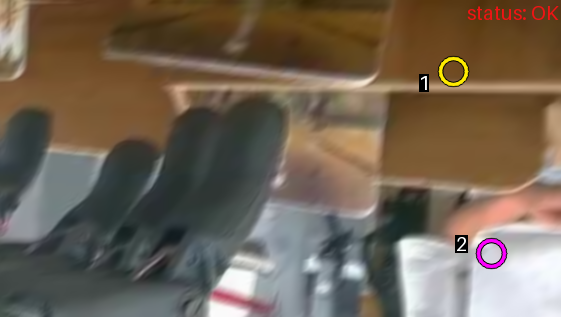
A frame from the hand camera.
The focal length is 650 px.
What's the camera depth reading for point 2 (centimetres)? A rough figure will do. approximately 106 centimetres
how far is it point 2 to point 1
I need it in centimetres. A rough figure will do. approximately 95 centimetres
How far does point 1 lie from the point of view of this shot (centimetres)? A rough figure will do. approximately 16 centimetres
